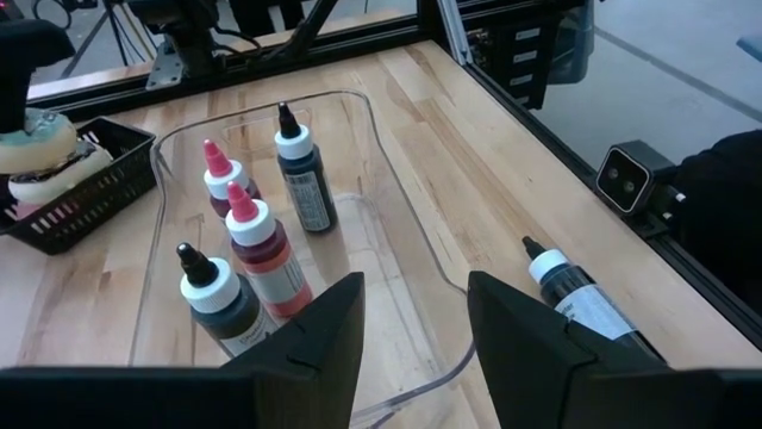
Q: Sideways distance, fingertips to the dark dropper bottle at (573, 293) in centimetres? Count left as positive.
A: -11.3
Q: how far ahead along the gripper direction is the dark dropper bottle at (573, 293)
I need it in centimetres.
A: 12.3
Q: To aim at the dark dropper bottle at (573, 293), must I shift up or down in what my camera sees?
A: down
